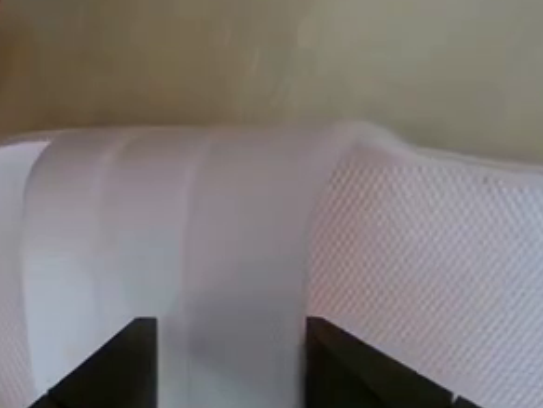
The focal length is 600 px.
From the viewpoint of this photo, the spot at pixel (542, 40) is 15 cm away.
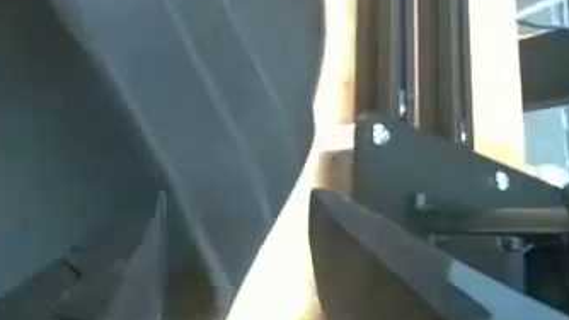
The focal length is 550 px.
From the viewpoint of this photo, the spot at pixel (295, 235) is 24 cm away.
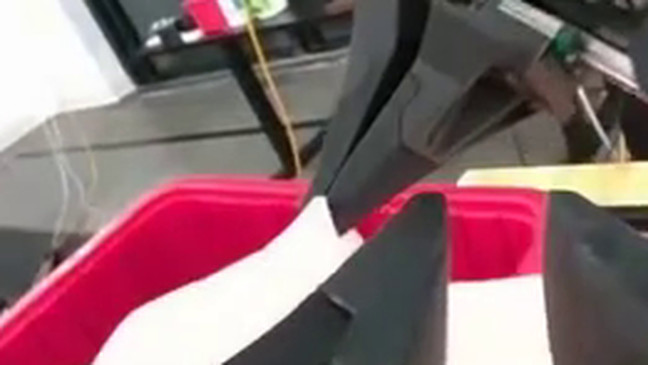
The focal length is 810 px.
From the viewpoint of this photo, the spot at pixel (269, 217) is 74 cm away.
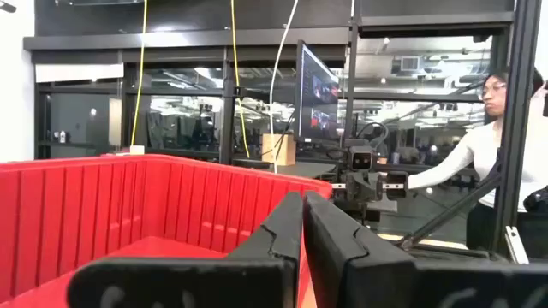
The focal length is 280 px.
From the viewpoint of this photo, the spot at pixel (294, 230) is 7 cm away.
